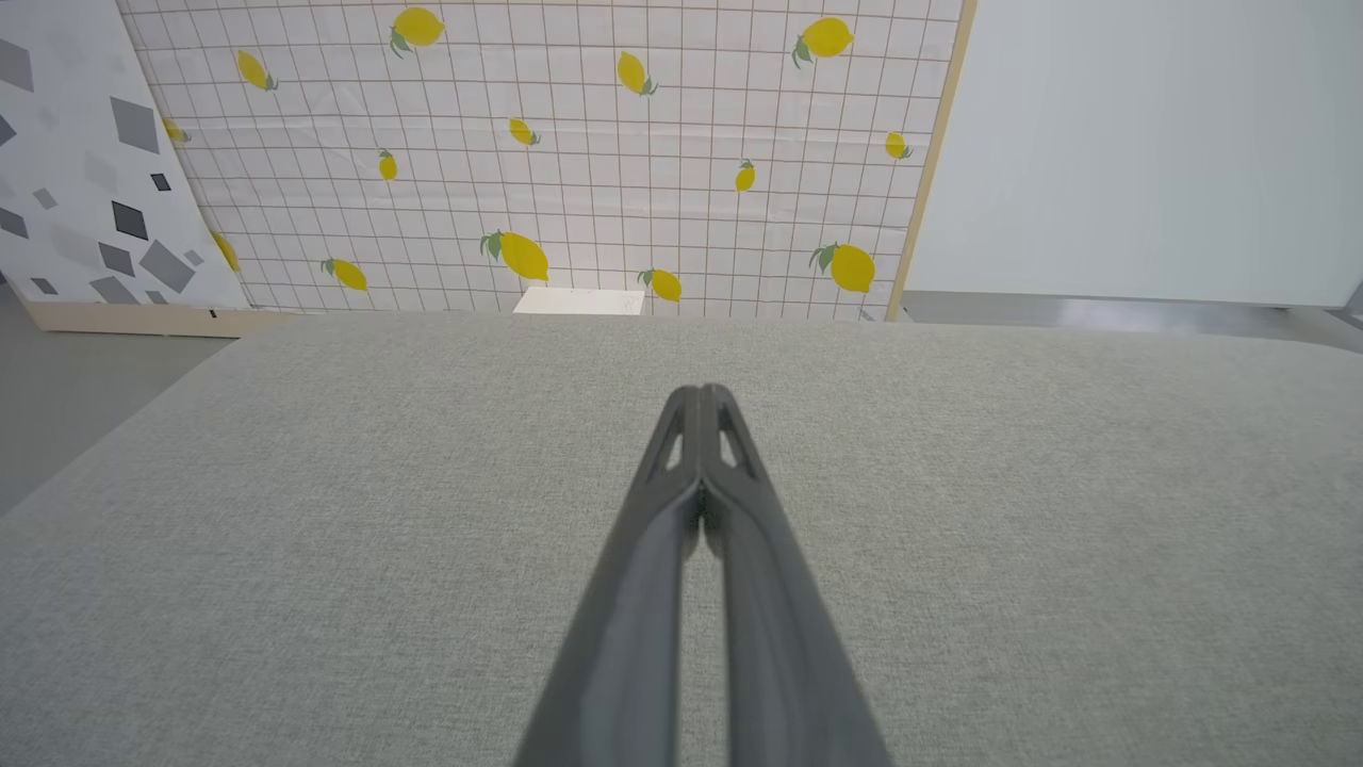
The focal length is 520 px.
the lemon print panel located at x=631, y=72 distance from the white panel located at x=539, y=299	0.41 m
